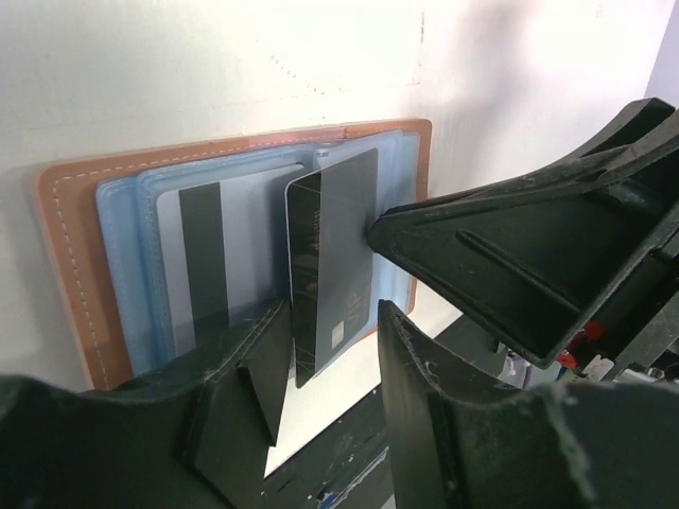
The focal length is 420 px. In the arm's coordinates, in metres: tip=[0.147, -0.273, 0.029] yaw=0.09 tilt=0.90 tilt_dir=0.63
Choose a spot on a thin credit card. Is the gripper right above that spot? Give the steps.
Thin credit card: pixel (331, 202)
Where the gripper would land: (313, 294)
Error right in the picture ≈ 0.011 m
Error up in the picture ≈ 0.033 m
Picture right, in the arm's axes = (cos(yaw), sin(yaw)) = (cos(0.09), sin(0.09)) = (0.996, 0.090)
Picture up, in the arm's axes = (-sin(yaw), cos(yaw)) = (-0.090, 0.996)
Move = error right × picture right + error up × picture up = 0.011 × (0.996, 0.090) + 0.033 × (-0.090, 0.996) = (0.008, 0.034) m
Target = tip + move = (0.147, -0.273) + (0.008, 0.034) = (0.155, -0.239) m
Distance to move = √(0.008² + 0.034²) = 0.035 m
Lined up (within 0.02 m)? 0.035 ≥ 0.02, so no
